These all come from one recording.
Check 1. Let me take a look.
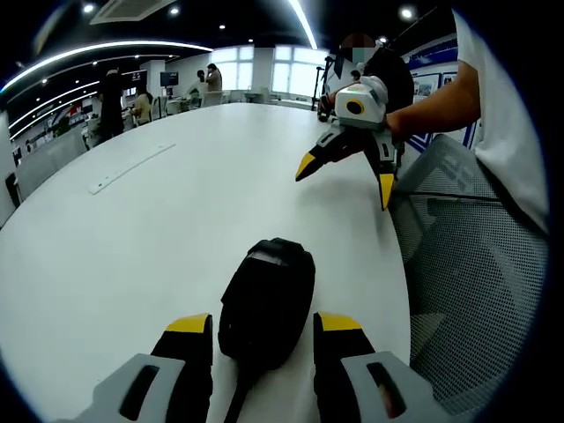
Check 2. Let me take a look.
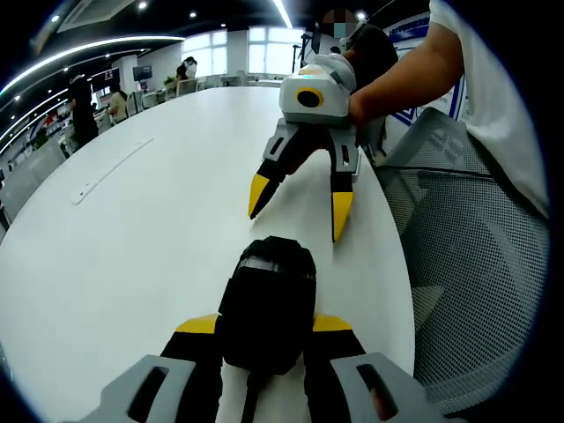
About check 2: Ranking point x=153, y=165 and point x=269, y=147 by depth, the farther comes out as point x=153, y=165.
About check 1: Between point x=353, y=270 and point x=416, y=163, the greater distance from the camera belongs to point x=416, y=163.
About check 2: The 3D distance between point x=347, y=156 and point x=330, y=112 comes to 0.058 metres.
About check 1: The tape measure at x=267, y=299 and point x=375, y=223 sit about 0.243 metres from each other.
